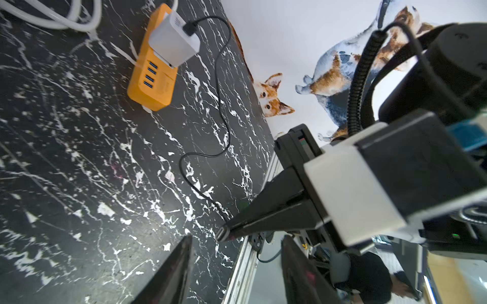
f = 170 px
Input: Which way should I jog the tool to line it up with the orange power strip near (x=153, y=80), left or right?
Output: Left
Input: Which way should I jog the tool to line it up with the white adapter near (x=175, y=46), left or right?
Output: Left
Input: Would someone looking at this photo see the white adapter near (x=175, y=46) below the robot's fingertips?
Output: No
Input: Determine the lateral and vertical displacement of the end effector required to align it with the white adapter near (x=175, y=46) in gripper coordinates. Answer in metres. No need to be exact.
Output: Left by 0.09 metres, up by 0.10 metres
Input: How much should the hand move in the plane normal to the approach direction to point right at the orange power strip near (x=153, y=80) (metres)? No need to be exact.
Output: Left by 0.12 metres, up by 0.06 metres
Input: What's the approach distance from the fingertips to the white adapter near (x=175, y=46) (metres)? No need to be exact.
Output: ~0.21 metres
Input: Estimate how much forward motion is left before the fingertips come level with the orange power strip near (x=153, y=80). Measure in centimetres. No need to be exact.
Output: ~20 centimetres
